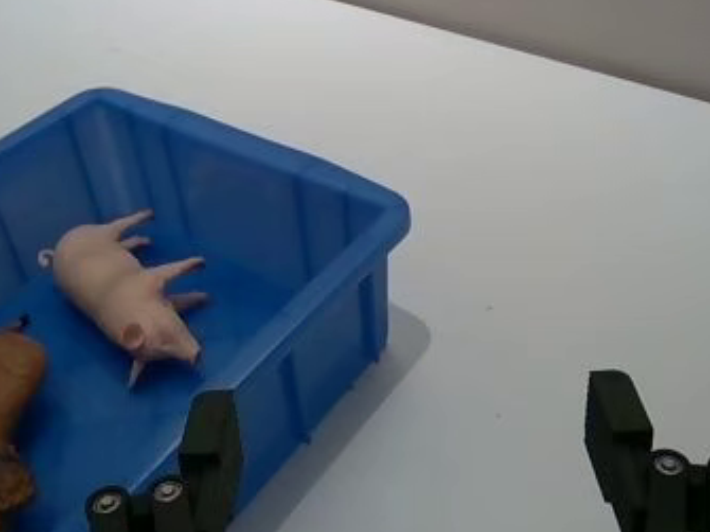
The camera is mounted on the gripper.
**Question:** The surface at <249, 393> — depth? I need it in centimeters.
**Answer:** Estimated at 26.4 centimeters.

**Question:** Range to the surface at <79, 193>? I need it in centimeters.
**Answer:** Around 39.5 centimeters.

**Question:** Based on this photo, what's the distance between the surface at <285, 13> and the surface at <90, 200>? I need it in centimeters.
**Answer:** ~25.8 centimeters

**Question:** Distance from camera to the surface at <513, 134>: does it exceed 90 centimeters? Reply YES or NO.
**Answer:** NO

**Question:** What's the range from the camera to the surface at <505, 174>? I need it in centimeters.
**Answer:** Maybe 43.9 centimeters.

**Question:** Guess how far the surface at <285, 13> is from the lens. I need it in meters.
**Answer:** Maybe 0.597 meters.

